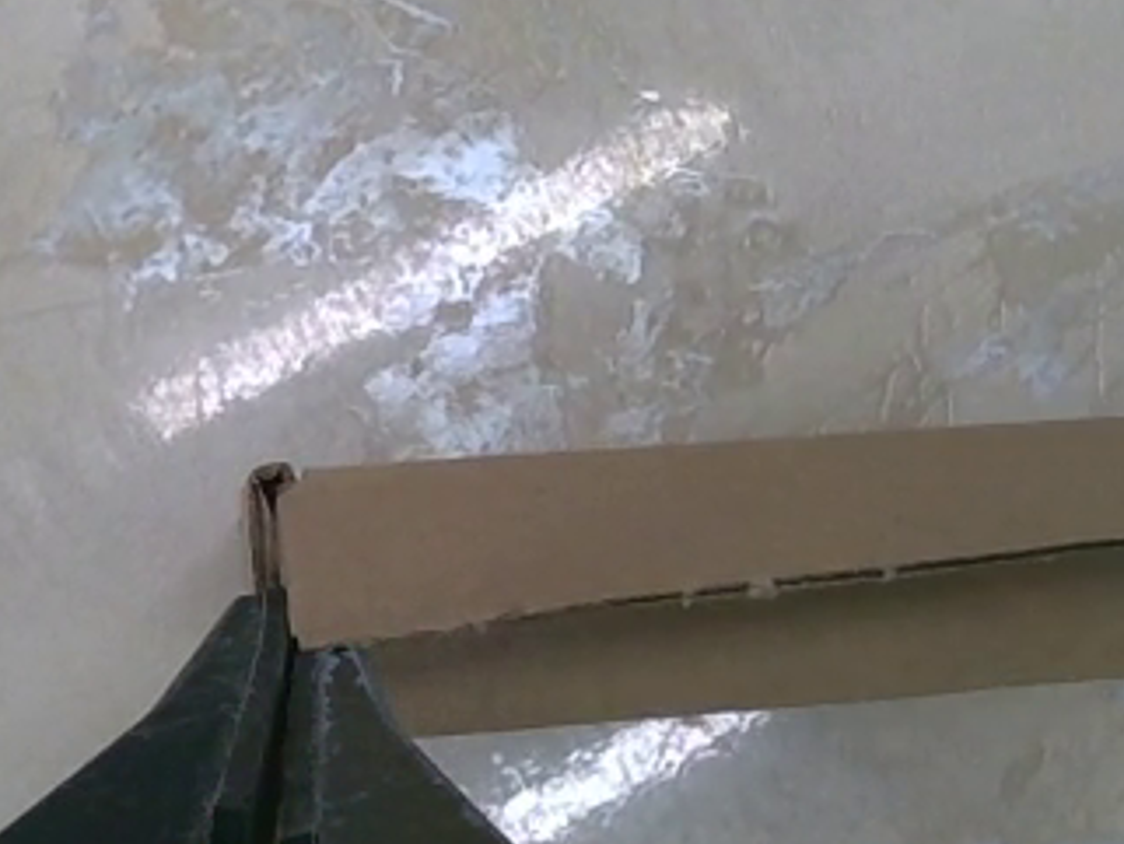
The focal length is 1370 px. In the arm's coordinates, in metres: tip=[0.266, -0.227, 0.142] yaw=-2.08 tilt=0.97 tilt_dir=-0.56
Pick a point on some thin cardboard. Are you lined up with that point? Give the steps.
Thin cardboard: pixel (551, 590)
Going straight down, the gripper lands at: (276, 613)
Gap right in the image ≈ 0.027 m
Gap up in the image ≈ 0.005 m
Image right, in the arm's axes = (cos(yaw), sin(yaw)) = (cos(-2.08), sin(-2.08)) = (-0.487, -0.873)
Image up, in the arm's axes = (-sin(yaw), cos(yaw)) = (0.873, -0.487)
Move = gap right × image right + gap up × image up = 0.027 × (-0.487, -0.873) + 0.005 × (0.873, -0.487) = (-0.009, -0.026) m
Goal = tip + move = (0.266, -0.227) + (-0.009, -0.026) = (0.257, -0.253) m
Distance to move = √((-0.009)² + (-0.026)²) = 0.028 m
Lined up (within 0.02 m)? 0.028 ≥ 0.02, so no
